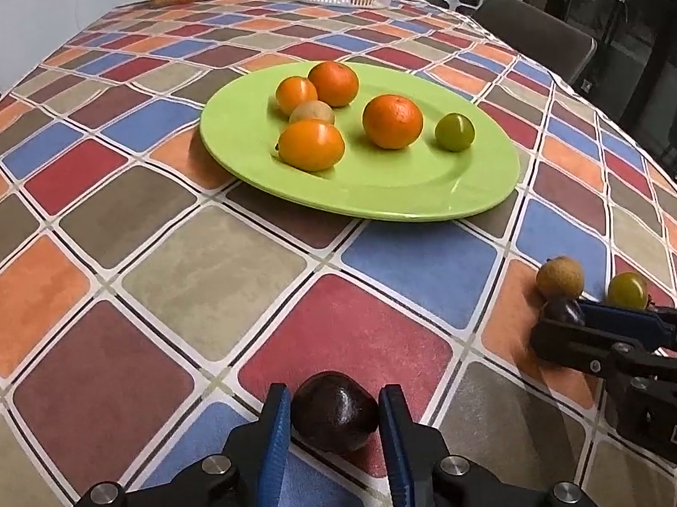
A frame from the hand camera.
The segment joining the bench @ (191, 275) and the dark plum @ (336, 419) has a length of 98 mm.
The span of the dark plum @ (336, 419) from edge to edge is 30 mm.
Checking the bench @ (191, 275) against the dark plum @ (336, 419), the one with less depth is the dark plum.
